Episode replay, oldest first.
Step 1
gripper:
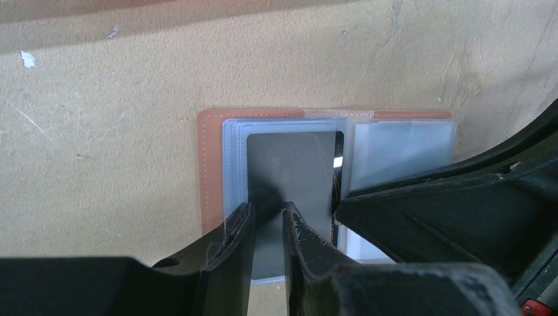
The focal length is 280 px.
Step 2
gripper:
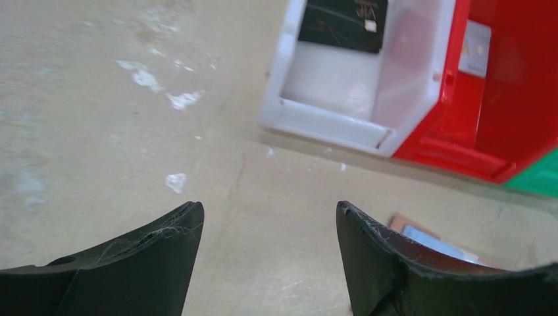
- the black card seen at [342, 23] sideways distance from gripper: right: 6.5 cm
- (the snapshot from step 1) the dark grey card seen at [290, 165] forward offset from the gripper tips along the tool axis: 2.5 cm
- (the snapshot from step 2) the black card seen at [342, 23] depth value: 27.0 cm
